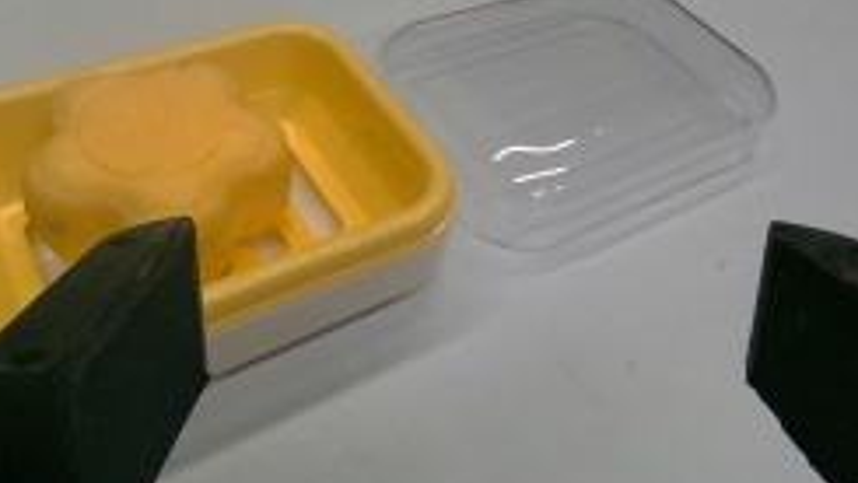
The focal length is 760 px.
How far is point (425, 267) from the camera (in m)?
0.204
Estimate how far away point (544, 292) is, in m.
0.225
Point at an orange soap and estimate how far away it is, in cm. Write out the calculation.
Location: (155, 159)
Edge pixels: (41, 147), (287, 185)
Apparent span = sqrt((287 - 41)**2 + (185 - 147)**2) = 249 px
Real span ~ 5.9 cm
Depth = focal length * real span / apparent span = 760 * 5.9 / 249 = 18.0 cm
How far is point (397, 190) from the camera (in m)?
0.216
